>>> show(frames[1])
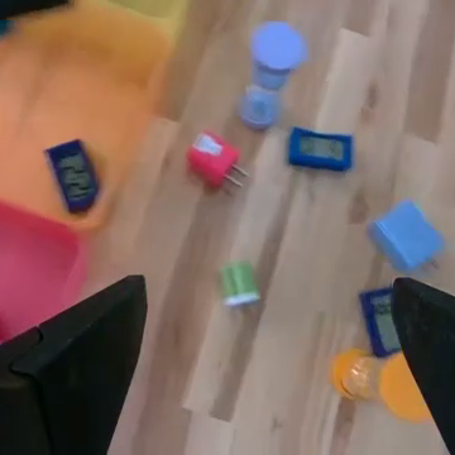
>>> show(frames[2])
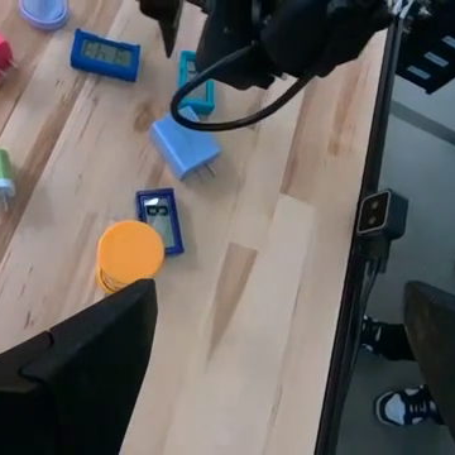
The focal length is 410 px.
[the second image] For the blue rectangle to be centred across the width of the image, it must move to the right.
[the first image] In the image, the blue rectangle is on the right.
